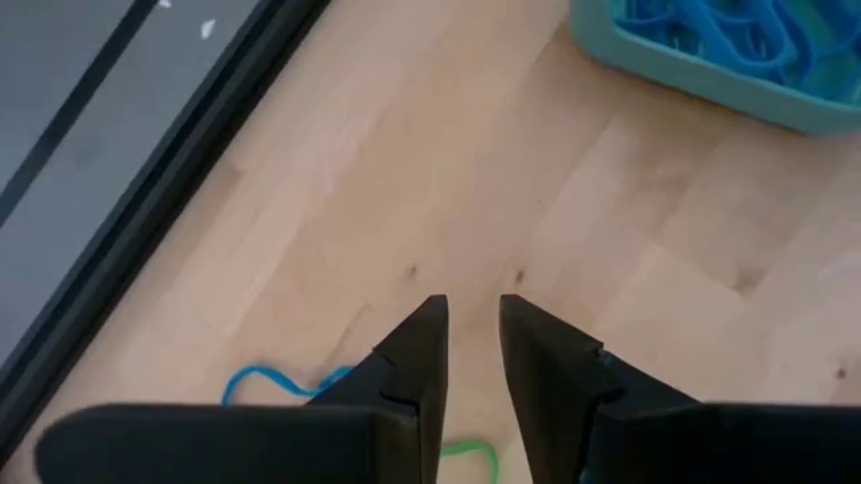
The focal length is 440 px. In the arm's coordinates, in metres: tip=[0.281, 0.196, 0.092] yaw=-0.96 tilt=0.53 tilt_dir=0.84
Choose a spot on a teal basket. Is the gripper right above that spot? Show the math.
Teal basket: pixel (814, 106)
Where the gripper would land: (483, 321)
Error right in the image ≈ 0.126 m
Error up in the image ≈ 0.079 m
Image right, in the arm's axes = (cos(yaw), sin(yaw)) = (cos(-0.96), sin(-0.96)) = (0.574, -0.819)
Image up, in the arm's axes = (-sin(yaw), cos(yaw)) = (0.819, 0.574)
Move = error right * image right + error up * image up = 0.126 * (0.574, -0.819) + 0.079 * (0.819, 0.574) = (0.137, -0.058) m
Goal = tip + move = (0.281, 0.196) + (0.137, -0.058) = (0.418, 0.138) m
Length of the move = sqrt(0.137^2 + (-0.058)^2) = 0.149 m
Lined up (within 0.02 m)? 0.149 >= 0.02, so no
